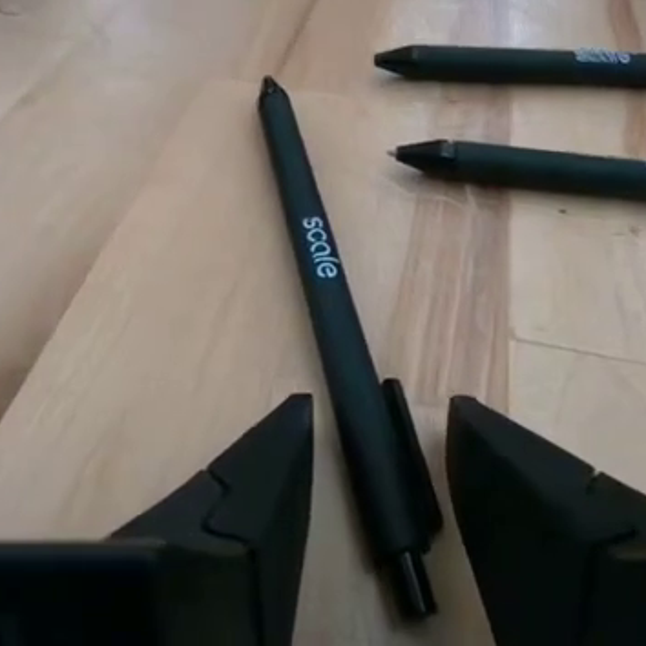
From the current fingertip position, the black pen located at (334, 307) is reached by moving 7 millimeters left, 14 millimeters up and 23 millimeters forward.
